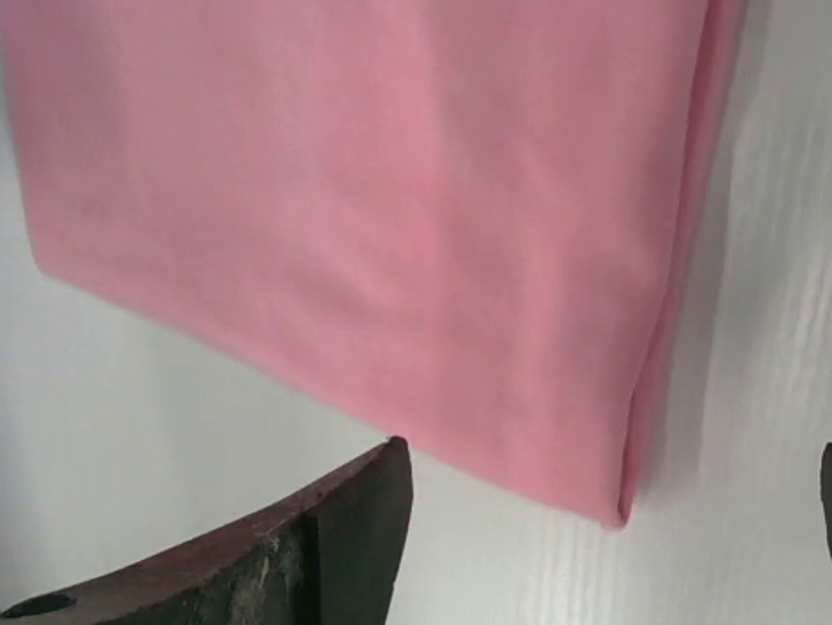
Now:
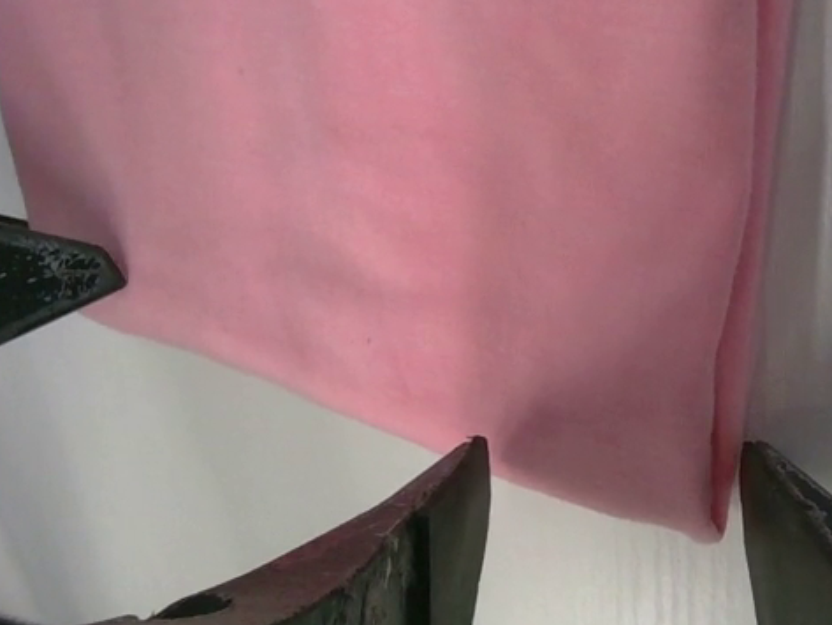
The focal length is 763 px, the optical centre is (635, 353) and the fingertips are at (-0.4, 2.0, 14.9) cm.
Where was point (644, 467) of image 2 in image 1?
[572, 465]
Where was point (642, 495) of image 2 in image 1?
[564, 487]
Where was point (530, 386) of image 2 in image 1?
[482, 397]
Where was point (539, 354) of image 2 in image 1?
[495, 372]
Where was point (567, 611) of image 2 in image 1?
[495, 573]
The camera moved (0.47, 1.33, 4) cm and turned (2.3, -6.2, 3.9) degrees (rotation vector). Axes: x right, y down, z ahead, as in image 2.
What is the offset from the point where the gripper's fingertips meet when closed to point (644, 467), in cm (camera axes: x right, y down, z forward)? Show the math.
In image 1: (572, 465)
Lens distortion: small
Without the rotation = (572, 465) rotated by (-2.3, 6.2, -3.9) degrees = (663, 497)
Parallax in y = 497 − 467 = 30 px
Pixels from centre = 497 − 353 = 144 px
Depth = (focal length × move down − pixels from centre × move ahead) ÷ parallax = (763 × 1.33 − 144 × 4) ÷ 30 = (1014.79 − 576) ÷ 30 = 438.79 ÷ 30 = 14.6 cm
Right of the camera = (x − centre x) × depth ÷ focal length = (644 − 635) × 14.6 ÷ 763 = 0.2 cm
Down from the camera = (y − centre y) × depth ÷ focal length = (467 − 353) × 14.6 ÷ 763 = 2.2 cm
Offset = (right, down, depth) − fingertips = (0.2, 2.2, 14.6) − (-0.4, 2.0, 14.9) = (0.6, 0.2, -0.3) cm
Between the fingers? yes
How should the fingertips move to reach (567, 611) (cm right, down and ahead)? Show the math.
In image 1: (495, 573)
Lens distortion: small
Without the rotation = (495, 573) rotated by (-2.3, 6.2, -3.9) degrees = (594, 610)
Parallax in x = 594 − 567 = 27 px
Pixels from centre = 594 − 635 = -41 px
Depth = (focal length × move right − pixels from centre × move ahead) ÷ parallax = (763 × 0.47 − (-41) × 4) ÷ 27 = (358.61 − (-164)) ÷ 27 = 522.61 ÷ 27 = 19.4 cm
Right of the camera = (x − centre x) × depth ÷ focal length = (567 − 635) × 19.4 ÷ 763 = -1.7 cm
Down from the camera = (y − centre y) × depth ÷ focal length = (611 − 353) × 19.4 ÷ 763 = 6.6 cm
Offset = (right, down, depth) − fingertips = (-1.7, 6.6, 19.4) − (-0.4, 2.0, 14.9) = (-1.3, 4.6, 4.5) cm
Between the fingers? no
